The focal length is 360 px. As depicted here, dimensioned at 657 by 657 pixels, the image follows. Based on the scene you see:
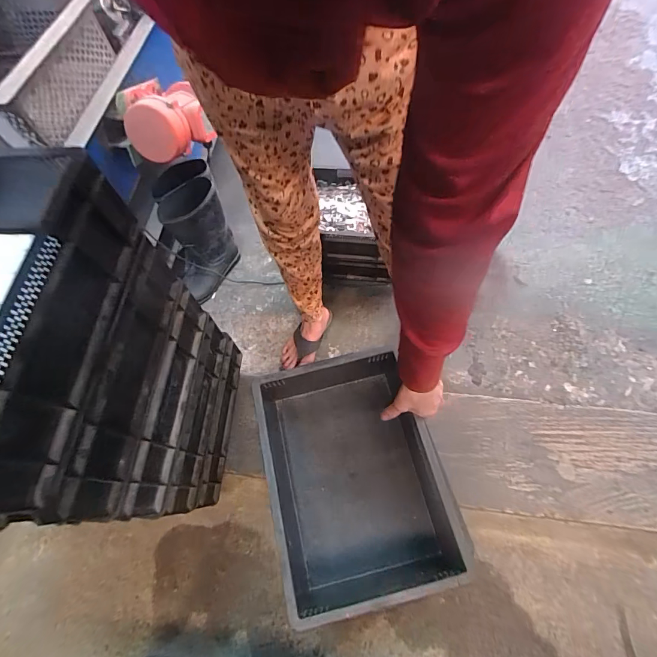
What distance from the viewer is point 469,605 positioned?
67.4 centimetres

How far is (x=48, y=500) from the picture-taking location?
0.328m

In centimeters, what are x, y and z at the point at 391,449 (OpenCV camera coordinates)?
(11.2, 21.5, 63.4)

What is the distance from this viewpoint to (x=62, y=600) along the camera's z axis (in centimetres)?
71.6

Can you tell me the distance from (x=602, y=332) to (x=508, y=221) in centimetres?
98.5

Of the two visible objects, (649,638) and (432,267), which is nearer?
(432,267)

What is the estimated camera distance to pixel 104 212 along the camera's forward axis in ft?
1.257

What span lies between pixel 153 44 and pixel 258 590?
1.306 m

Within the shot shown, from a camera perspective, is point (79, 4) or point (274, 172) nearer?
point (274, 172)

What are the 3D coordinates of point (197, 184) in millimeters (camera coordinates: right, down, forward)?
(-348, -382, 951)

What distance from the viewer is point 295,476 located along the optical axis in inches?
24.39

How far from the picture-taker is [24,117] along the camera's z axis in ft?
2.319

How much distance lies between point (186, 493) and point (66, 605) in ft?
1.319

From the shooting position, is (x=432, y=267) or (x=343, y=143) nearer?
(x=432, y=267)

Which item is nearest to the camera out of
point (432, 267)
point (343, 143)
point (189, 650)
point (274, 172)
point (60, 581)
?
point (432, 267)

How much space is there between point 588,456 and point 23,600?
1167 millimetres

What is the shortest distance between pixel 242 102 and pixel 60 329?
1.141 feet

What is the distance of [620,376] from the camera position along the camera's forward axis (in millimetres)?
951

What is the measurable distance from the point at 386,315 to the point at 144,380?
0.737 metres

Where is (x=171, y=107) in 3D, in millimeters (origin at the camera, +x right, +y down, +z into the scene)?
(-368, -520, 839)

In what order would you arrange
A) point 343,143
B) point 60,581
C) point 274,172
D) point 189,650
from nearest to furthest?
point 343,143 → point 274,172 → point 189,650 → point 60,581

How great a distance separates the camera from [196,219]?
0.955 meters

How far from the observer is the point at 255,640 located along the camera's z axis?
2.199 ft
